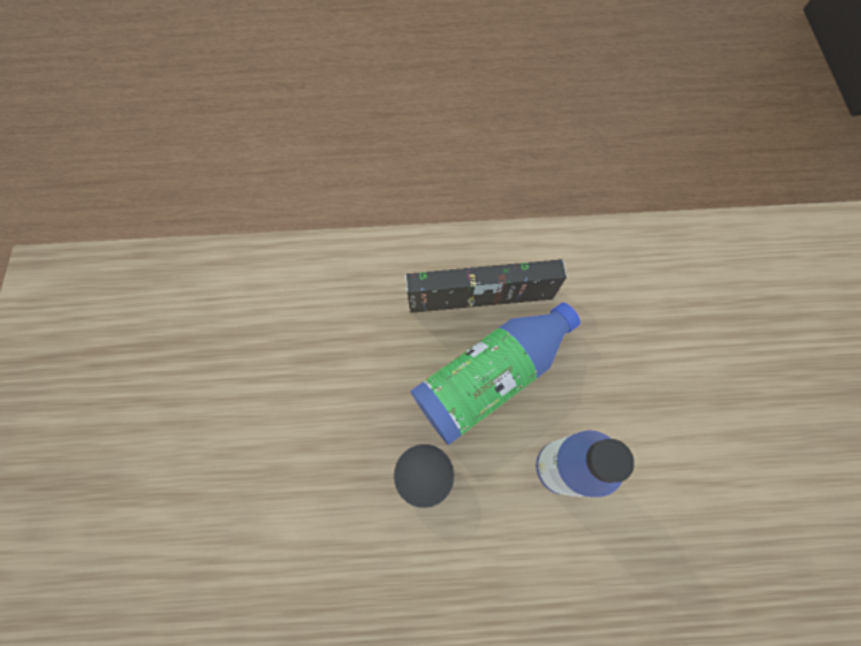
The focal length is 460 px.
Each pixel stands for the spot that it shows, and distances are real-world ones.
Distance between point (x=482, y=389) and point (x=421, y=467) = 8.8 cm
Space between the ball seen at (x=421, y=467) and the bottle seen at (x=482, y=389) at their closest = 0.7 cm
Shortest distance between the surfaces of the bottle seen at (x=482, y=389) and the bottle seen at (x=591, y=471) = 5.6 cm
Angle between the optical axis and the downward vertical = 20 degrees
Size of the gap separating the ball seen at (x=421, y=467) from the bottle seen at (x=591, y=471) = 8.2 cm
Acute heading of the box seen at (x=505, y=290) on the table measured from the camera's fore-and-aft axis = 86 degrees
